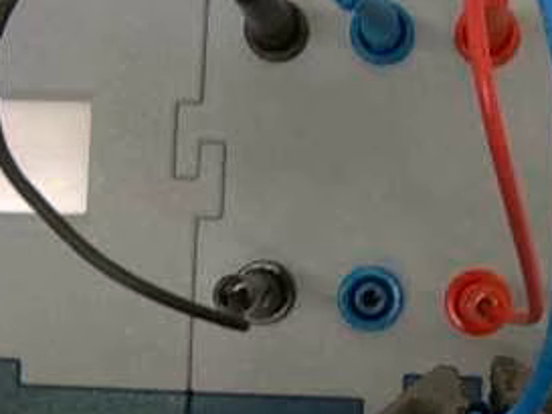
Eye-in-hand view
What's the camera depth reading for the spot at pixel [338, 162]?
Around 18.6 cm.
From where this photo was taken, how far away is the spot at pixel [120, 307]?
19.3 cm or so.
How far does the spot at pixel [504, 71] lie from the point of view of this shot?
About 18.1 cm from the camera.
